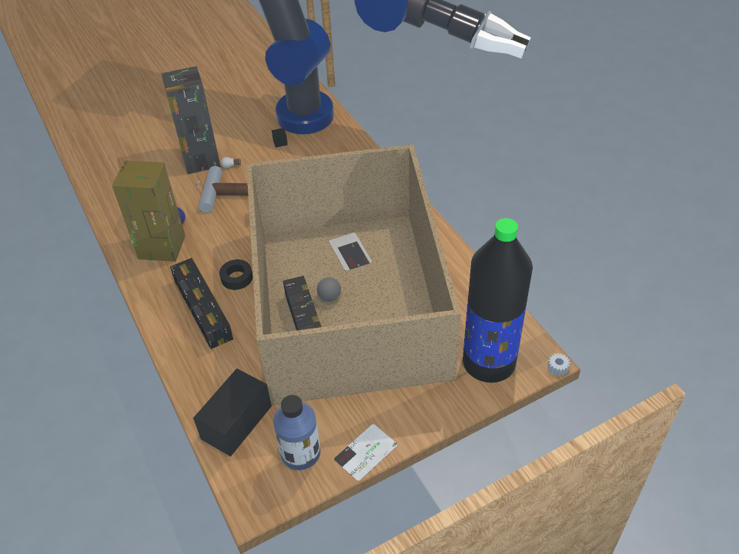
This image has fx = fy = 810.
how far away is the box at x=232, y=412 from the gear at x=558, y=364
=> 0.53 meters
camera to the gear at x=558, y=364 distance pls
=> 1.33 meters
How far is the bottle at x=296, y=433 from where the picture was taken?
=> 1.14 meters
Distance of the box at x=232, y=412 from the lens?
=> 1.21 meters
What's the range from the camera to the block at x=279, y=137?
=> 1.71 meters
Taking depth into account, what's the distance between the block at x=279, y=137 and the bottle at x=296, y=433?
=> 0.77 meters
